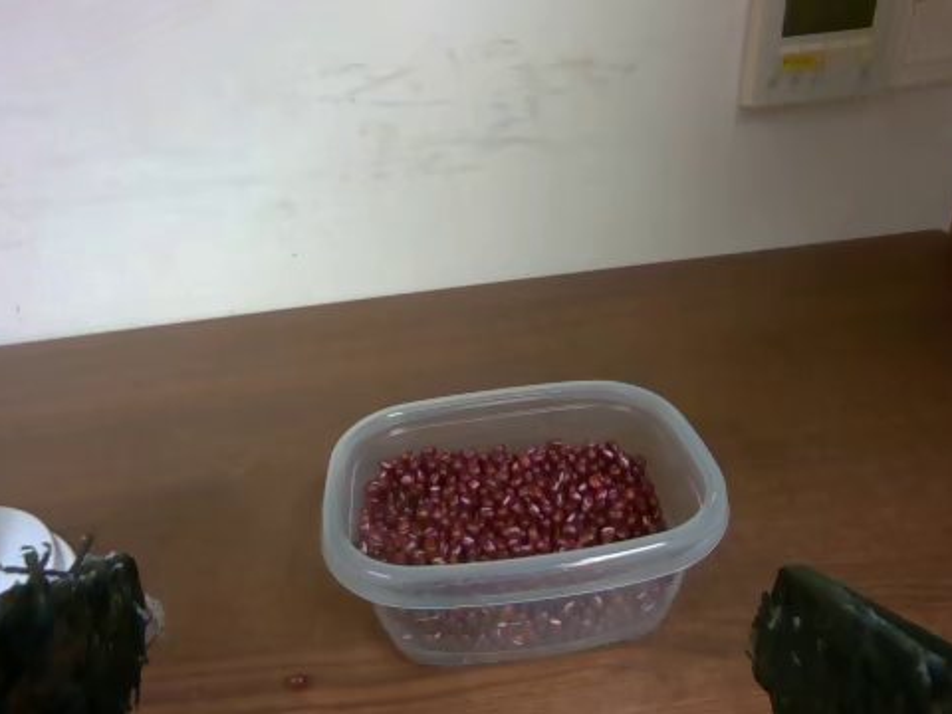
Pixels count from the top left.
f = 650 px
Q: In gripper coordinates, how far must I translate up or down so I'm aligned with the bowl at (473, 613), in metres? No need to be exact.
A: The gripper should go 0.12 m down.
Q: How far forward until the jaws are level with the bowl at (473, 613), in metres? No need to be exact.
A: Looks like 0.11 m.
